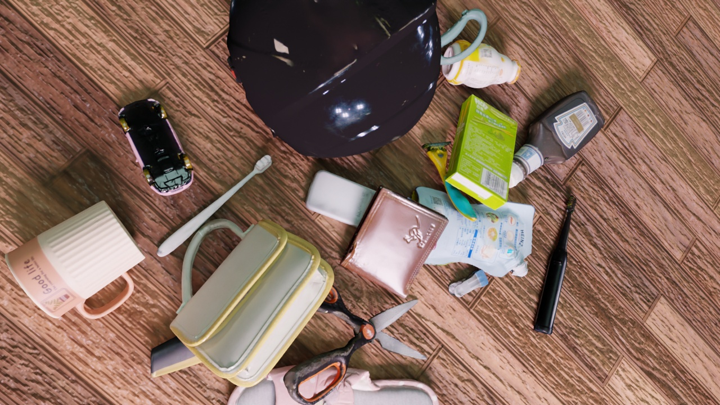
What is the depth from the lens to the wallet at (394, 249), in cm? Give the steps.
Opposite edges: (415, 201), (372, 282)
Physical span across the line of sight ~ 11.7 cm
Apparent span = sqrt((415 - 372)**2 + (282 - 201)**2) = 92 px
Focal length ~ 520 px
Depth = focal length * physical span / apparent span = 520 * 11.7 / 92 = 66.1 cm
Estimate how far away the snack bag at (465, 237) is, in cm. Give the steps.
Opposite edges: (415, 191), (534, 212)
Physical span across the line of sight ~ 16.9 cm
Apparent span = sqrt((534 - 415)**2 + (212 - 191)**2) = 121 px
Depth = focal length * physical span / apparent span = 520 * 16.9 / 121 = 72.6 cm
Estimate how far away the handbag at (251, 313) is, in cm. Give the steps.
Opposite edges: (293, 233), (199, 362)
Physical span across the line of sight ~ 17.6 cm
Apparent span = sqrt((293 - 199)**2 + (362 - 233)**2) = 160 px
Depth = focal length * physical span / apparent span = 520 * 17.6 / 160 = 57.2 cm
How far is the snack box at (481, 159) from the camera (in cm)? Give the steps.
Opposite edges: (492, 106), (472, 198)
Physical span across the line of sight ~ 13.1 cm
Apparent span = sqrt((492 - 472)**2 + (198 - 106)**2) = 94 px
Depth = focal length * physical span / apparent span = 520 * 13.1 / 94 = 72.5 cm
